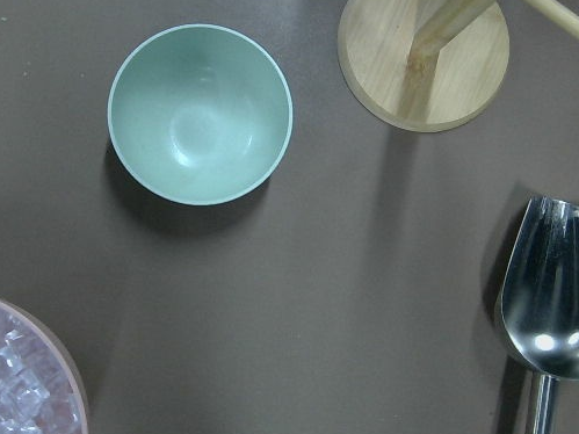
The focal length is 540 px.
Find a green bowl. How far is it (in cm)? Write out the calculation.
Location: (201, 107)
Endpoints: (108, 114), (291, 114)
Size in pixels = 291 − 108 = 183 px
Physical size ≈ 13.4 cm
Depth = focal length × physical size / size in pixels = 540 × 13.4 / 183 = 39.5 cm
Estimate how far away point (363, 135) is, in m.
0.456
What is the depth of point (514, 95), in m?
0.470
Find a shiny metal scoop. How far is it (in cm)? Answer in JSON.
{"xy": [557, 304], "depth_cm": 42.8}
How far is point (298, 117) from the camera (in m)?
0.454
